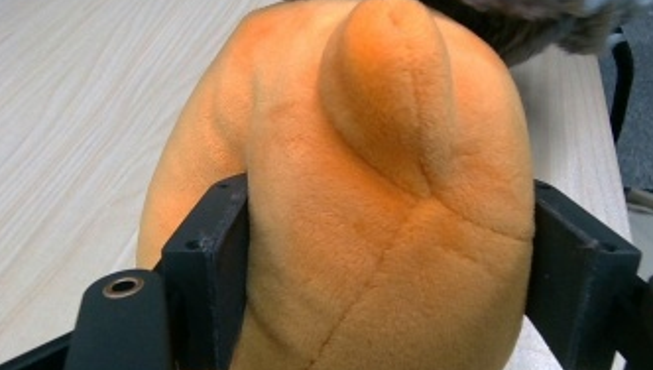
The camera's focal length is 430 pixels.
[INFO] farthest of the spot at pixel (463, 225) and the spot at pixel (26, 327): spot at pixel (26, 327)
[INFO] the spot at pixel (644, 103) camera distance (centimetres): 107.6
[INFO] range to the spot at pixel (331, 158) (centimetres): 7.5
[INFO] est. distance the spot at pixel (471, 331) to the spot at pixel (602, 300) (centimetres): 2.2
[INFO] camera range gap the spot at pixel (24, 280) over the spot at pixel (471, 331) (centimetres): 14.3
